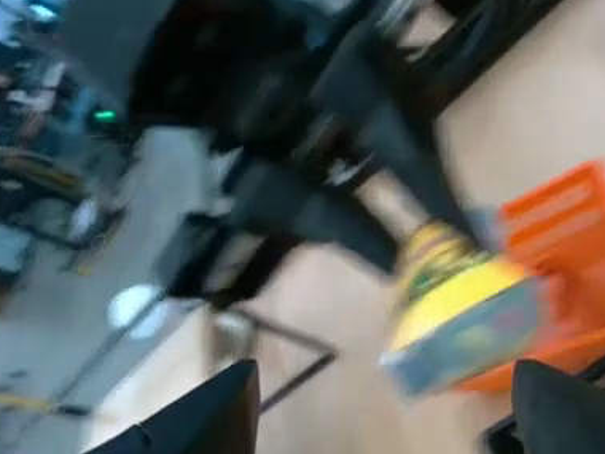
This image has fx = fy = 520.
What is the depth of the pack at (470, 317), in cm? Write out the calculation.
Real span ≈ 3.0 cm
Edge pixels: (398, 303), (537, 331)
Span in pixels = √((537 - 398)² + (331 - 303)²) = 142 px
Depth = focal length × real span / span in pixels = 520 × 3.0 / 142 = 11.0 cm
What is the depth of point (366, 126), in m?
0.16
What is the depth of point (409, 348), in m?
0.11
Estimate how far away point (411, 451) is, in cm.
39.7
